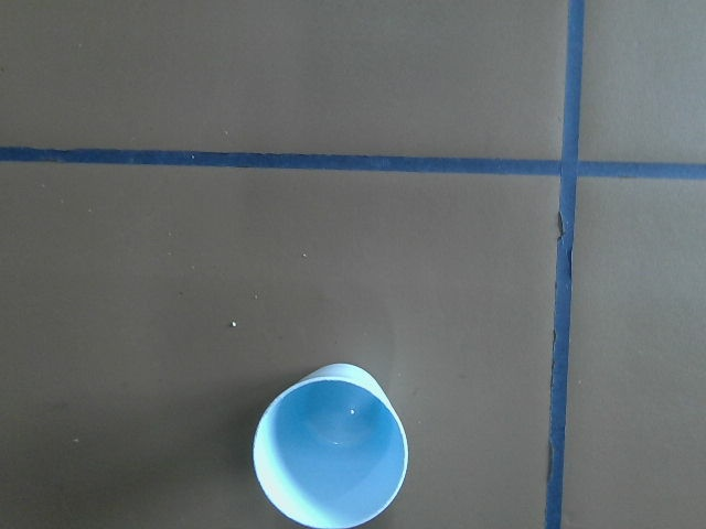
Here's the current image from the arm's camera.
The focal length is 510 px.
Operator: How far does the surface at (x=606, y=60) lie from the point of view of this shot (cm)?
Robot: 32 cm.
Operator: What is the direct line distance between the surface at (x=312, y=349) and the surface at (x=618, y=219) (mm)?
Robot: 215 mm.
